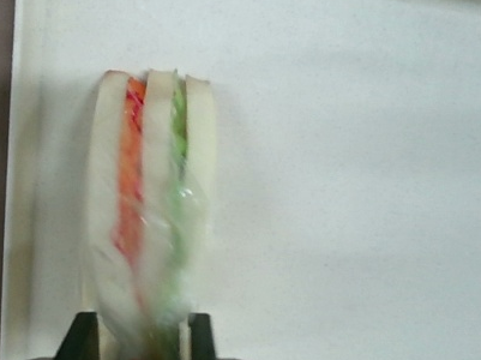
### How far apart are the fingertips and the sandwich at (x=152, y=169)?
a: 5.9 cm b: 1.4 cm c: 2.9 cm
a: 5.9 cm

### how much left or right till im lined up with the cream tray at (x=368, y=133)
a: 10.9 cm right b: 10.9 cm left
a: 10.9 cm right

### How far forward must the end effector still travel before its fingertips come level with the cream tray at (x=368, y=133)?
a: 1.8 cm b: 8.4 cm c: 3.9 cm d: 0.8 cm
b: 8.4 cm

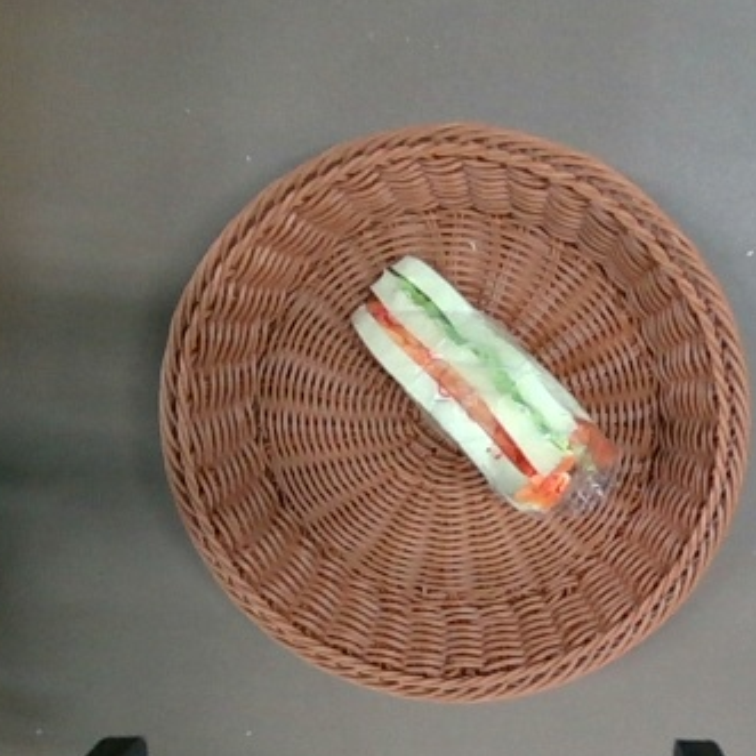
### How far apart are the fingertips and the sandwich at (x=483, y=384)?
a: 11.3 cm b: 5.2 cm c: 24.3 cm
c: 24.3 cm

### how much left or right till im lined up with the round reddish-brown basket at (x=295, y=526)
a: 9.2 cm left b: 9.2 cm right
a: 9.2 cm left

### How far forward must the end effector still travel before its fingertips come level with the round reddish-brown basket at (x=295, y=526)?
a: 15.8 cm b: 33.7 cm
b: 33.7 cm

